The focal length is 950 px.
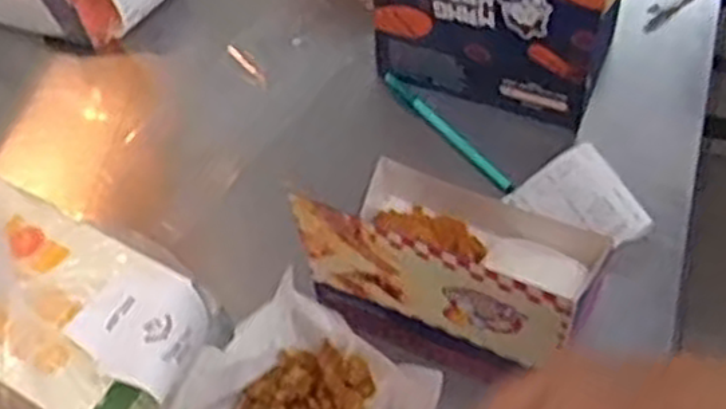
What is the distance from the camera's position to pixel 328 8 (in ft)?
2.809

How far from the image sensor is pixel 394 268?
57.3 centimetres

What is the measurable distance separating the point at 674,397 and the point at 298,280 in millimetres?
337

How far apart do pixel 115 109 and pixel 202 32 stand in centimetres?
10.6

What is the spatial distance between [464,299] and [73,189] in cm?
36.5

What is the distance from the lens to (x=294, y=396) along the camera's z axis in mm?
608

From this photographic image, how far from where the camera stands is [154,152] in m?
0.775

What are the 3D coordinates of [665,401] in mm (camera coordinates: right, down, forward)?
(112, 73, 352)

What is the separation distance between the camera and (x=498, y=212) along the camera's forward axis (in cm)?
67.1

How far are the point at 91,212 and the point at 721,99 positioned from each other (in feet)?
4.690

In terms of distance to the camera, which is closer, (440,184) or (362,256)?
(362,256)

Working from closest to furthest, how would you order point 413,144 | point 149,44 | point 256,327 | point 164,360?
point 164,360, point 256,327, point 413,144, point 149,44

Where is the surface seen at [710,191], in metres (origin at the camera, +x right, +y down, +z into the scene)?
(0.607, -0.023, 1.650)

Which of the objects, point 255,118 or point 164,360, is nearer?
point 164,360

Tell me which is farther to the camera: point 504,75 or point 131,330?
point 504,75

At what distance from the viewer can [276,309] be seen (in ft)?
2.072

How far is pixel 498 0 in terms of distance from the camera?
2.212 ft

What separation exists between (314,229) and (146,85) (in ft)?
1.023

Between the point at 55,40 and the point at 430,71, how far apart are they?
34.1cm

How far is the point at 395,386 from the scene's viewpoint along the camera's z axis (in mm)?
608

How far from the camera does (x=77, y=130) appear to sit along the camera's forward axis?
792mm

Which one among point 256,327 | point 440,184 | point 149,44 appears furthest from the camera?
point 149,44

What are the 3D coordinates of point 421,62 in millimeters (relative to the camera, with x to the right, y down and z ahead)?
(47, -114, 760)
